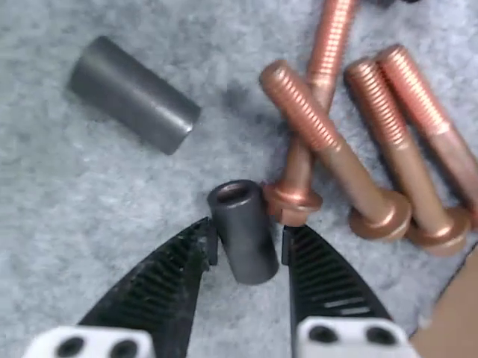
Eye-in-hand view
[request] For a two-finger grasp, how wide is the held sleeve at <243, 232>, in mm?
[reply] Approx. 21 millimetres.
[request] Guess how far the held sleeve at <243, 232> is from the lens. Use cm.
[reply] Approx. 12.3 centimetres.
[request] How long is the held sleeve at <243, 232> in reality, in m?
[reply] Approx. 0.043 metres.
